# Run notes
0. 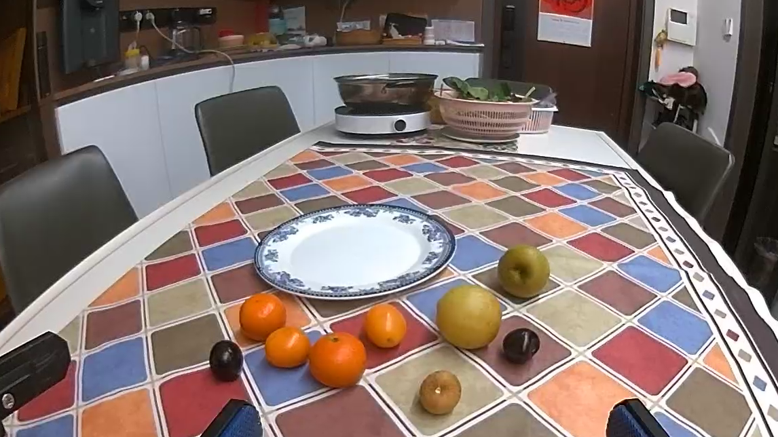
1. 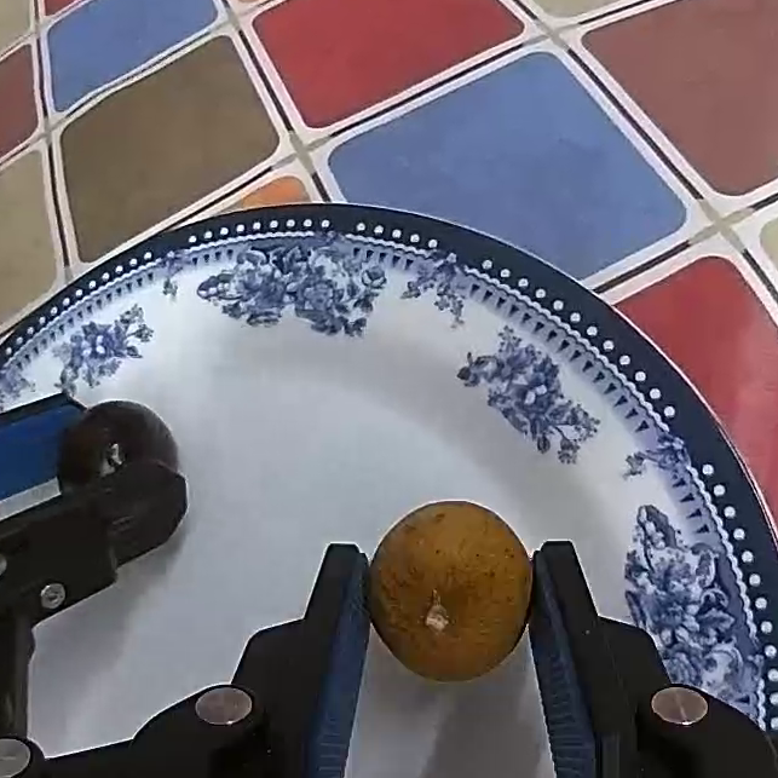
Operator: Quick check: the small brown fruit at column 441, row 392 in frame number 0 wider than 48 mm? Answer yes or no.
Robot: No.
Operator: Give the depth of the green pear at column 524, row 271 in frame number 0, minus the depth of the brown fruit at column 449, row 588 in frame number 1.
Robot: 265 mm.
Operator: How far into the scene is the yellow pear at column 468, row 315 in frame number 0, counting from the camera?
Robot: 304 mm.
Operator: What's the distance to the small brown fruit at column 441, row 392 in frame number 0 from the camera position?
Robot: 259 mm.
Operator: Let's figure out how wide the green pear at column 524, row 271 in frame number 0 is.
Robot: 49 mm.
